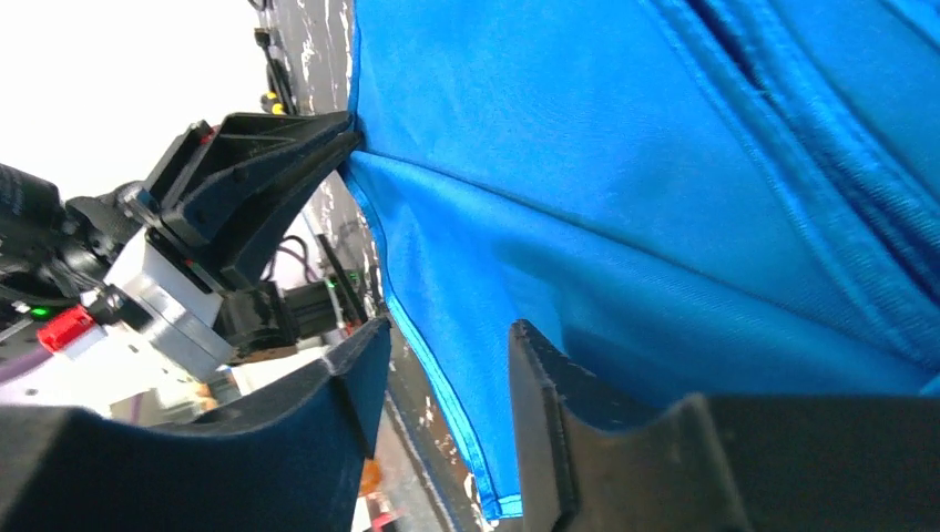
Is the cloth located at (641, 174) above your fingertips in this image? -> Yes
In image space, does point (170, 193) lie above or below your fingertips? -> Above
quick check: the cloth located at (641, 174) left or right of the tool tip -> Right
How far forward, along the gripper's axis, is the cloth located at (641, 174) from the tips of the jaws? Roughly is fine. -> 1 centimeter
